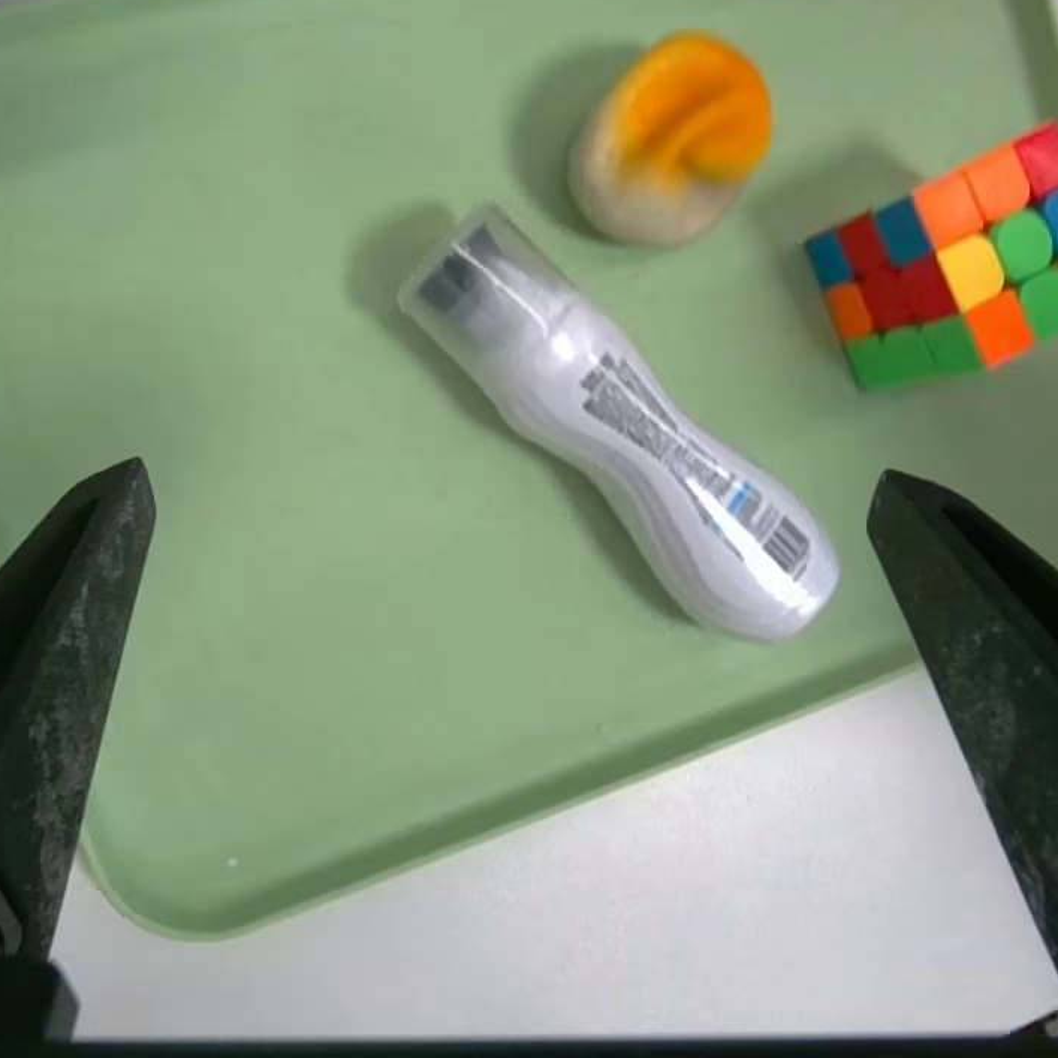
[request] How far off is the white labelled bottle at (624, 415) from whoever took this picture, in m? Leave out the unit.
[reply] 0.268
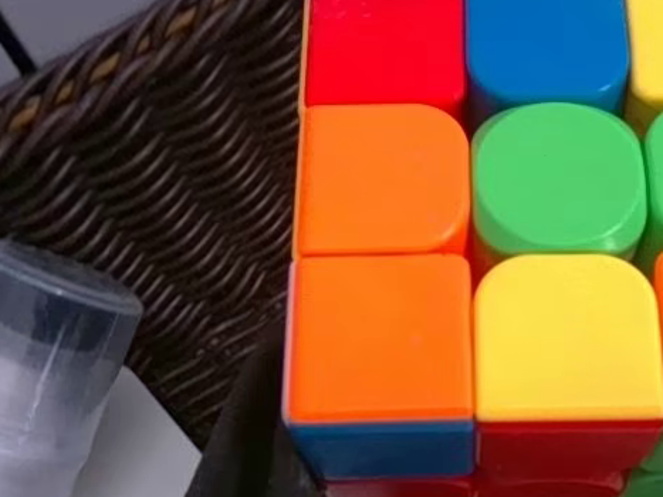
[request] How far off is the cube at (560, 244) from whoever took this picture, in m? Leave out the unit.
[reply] 0.098
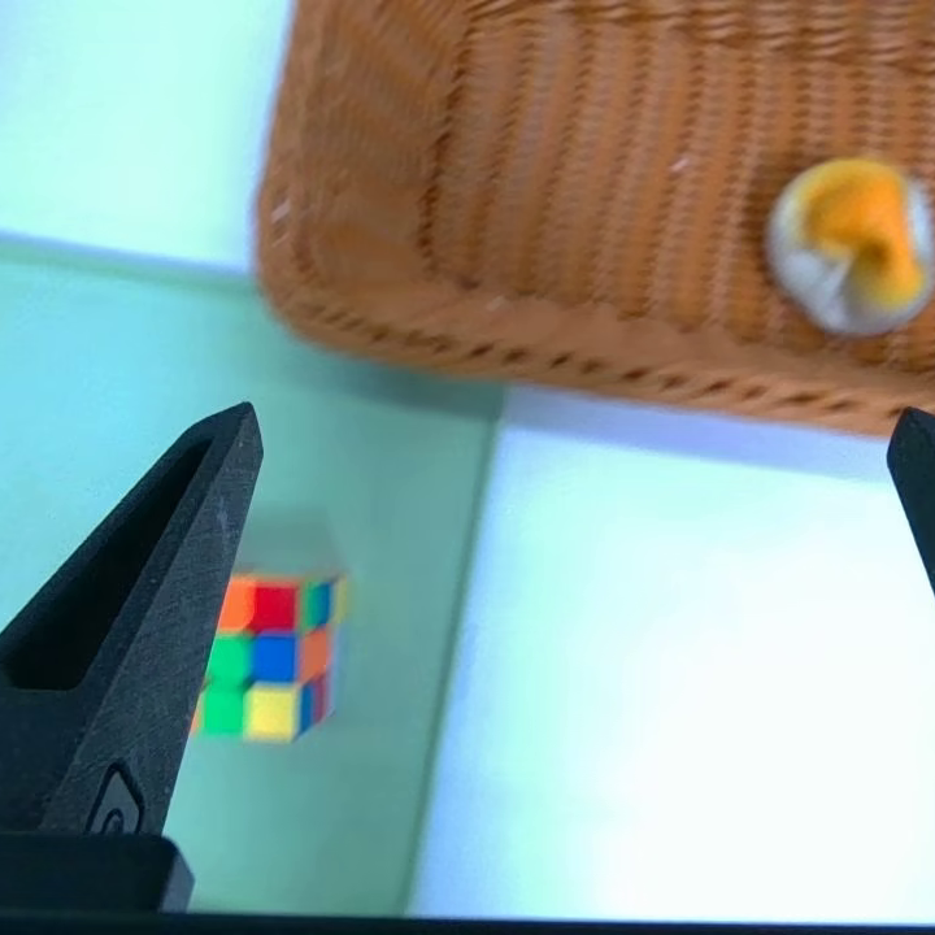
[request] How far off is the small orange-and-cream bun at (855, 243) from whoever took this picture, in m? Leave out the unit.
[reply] 0.317
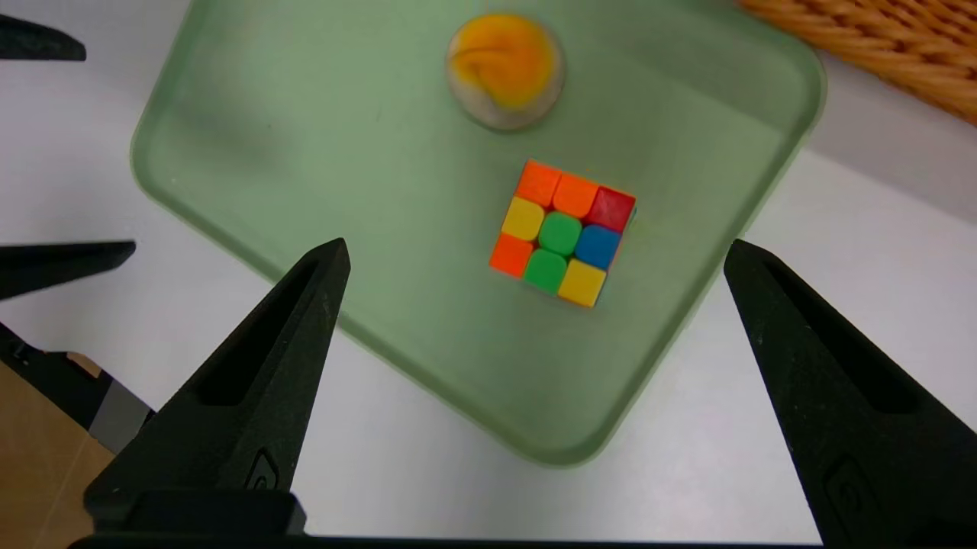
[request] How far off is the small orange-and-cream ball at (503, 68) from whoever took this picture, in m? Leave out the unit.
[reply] 0.255
